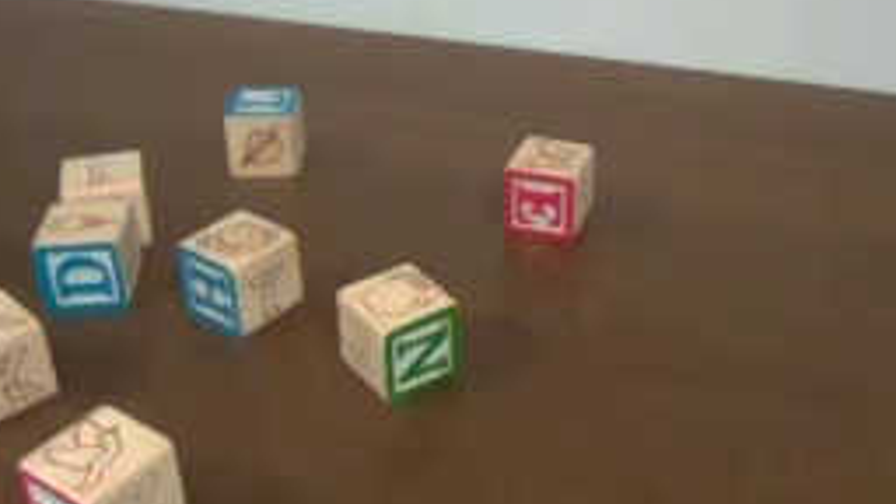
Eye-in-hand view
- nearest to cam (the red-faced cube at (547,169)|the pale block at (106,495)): The pale block
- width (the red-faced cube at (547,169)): 3.6cm
